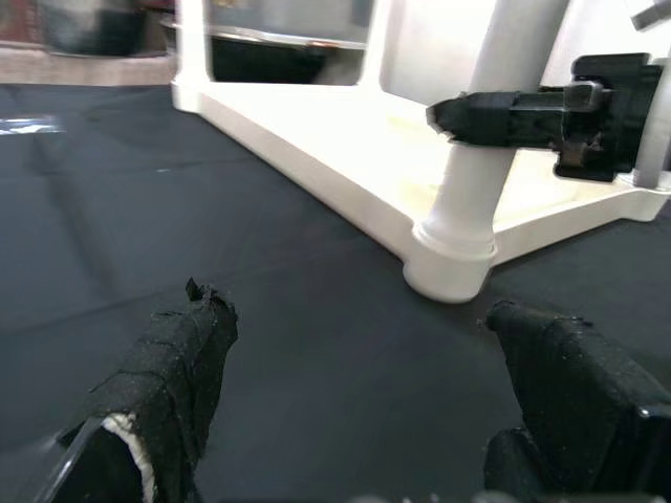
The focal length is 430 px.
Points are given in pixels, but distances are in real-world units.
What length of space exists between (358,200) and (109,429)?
27.1 centimetres

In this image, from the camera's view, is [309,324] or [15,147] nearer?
[309,324]

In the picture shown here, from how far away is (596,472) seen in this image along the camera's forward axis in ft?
0.214

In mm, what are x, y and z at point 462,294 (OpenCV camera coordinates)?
(70, 25, 248)

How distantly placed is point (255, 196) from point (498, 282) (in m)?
0.193

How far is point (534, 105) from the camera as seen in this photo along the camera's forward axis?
192 mm

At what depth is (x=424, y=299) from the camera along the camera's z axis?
0.816ft

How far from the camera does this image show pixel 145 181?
337 mm

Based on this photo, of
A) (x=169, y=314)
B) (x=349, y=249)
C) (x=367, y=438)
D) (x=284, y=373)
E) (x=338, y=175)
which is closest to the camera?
(x=169, y=314)

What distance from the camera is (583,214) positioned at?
1.193 ft

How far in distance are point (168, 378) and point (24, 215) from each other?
0.264m

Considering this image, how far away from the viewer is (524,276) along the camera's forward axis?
11.63 inches

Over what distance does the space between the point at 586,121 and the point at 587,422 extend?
16.7cm

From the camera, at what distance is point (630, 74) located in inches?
7.24

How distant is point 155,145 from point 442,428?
37.3 centimetres

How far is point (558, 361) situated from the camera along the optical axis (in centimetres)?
7.9

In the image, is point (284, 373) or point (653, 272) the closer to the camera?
point (284, 373)

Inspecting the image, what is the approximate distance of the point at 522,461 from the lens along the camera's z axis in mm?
82

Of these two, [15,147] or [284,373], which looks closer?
[284,373]

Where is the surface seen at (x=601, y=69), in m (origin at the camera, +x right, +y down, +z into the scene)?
(0.118, -0.083, 0.194)

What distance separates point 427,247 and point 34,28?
922 mm

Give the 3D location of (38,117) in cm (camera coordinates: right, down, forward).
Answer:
(-31.1, -13.9, 43.7)

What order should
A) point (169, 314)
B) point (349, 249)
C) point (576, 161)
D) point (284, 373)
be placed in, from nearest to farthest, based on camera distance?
point (169, 314) < point (284, 373) < point (576, 161) < point (349, 249)
